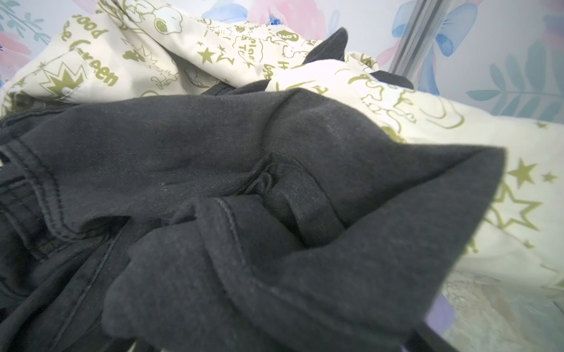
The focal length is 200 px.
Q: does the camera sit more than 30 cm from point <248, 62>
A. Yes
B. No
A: B. No
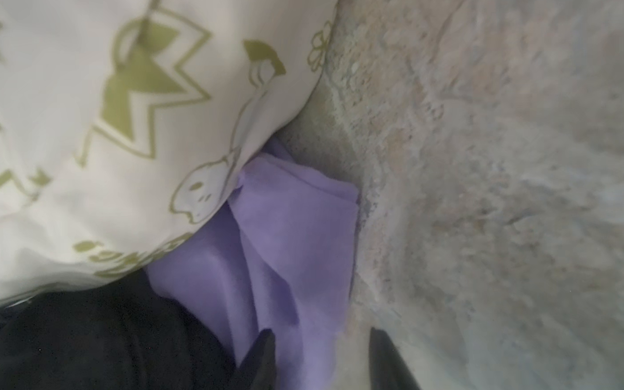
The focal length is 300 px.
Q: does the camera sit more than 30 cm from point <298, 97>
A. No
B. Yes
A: A. No
